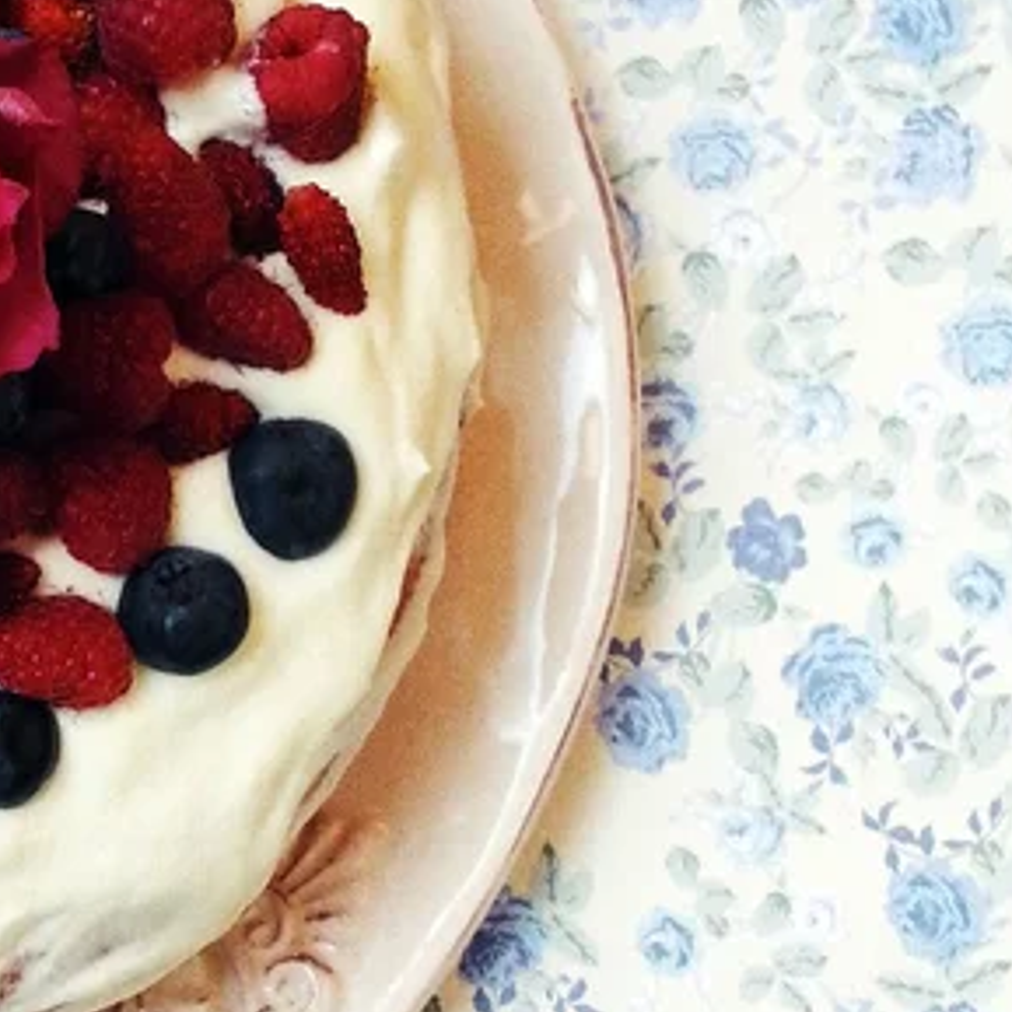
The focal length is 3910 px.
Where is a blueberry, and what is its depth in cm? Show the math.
Position in the image: (295, 484)
Edges: (281, 418), (306, 558)
Apparent size = √((306 − 281)² + (558 − 418)²) = 142 px
True size ≈ 1.6 cm
Depth = focal length × true size / apparent size = 3910 × 1.6 / 142 = 44.1 cm
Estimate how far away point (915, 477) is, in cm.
54.3
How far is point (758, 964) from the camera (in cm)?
54.3
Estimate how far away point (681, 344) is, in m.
0.538
